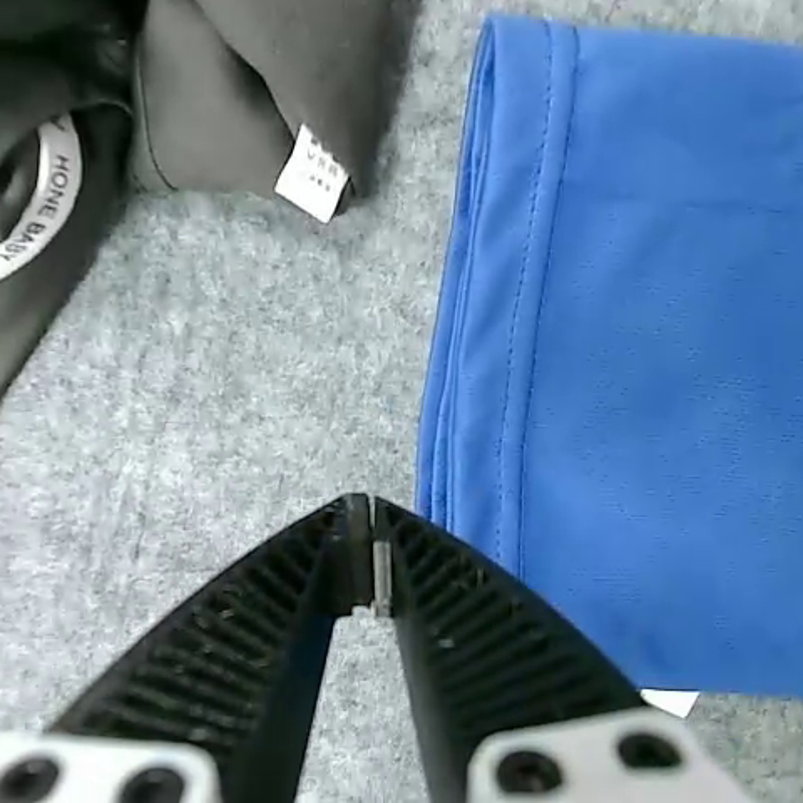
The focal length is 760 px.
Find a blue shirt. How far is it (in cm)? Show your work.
Location: (721, 335)
Edges: (675, 688), (736, 38)
Apparent size = sqrt((736 - 675)^2 + (688 - 38)^2) = 653 px
True size ≈ 15.5 cm
Distance = focal length * true size / apparent size = 760 * 15.5 / 653 = 18.0 cm
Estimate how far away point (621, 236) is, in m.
0.18
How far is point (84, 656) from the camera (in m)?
0.20
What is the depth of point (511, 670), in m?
0.09
